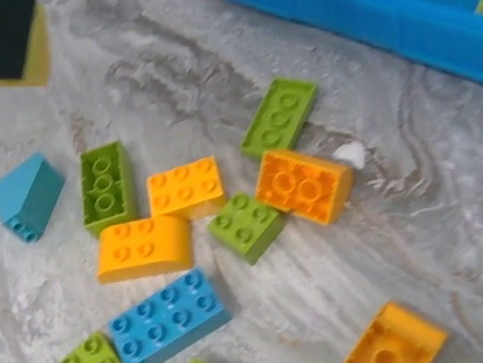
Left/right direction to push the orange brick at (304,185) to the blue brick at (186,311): left.
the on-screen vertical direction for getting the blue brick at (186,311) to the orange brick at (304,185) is up
